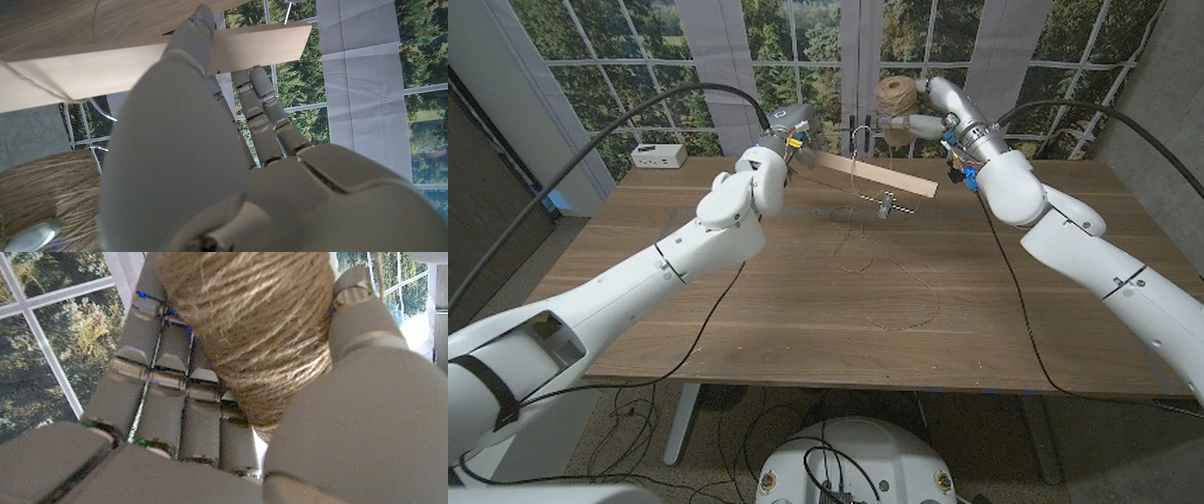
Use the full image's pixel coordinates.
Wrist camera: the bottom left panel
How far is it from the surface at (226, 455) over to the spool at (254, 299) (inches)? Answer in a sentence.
The estimated distance from the spool at (254, 299) to the surface at (226, 455) is 2.3 inches.
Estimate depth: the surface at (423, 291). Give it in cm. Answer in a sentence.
In camera coordinates, the surface at (423, 291) has a depth of 85.5 centimeters.
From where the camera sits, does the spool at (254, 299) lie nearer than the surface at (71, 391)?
Yes.
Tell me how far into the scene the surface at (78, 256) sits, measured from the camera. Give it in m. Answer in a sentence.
In this image, the depth of the surface at (78, 256) is roughly 0.409 meters.
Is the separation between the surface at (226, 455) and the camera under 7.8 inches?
Yes.
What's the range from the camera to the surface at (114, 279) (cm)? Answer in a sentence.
Relative to the camera, the surface at (114, 279) sits at a depth of 43.5 centimeters.
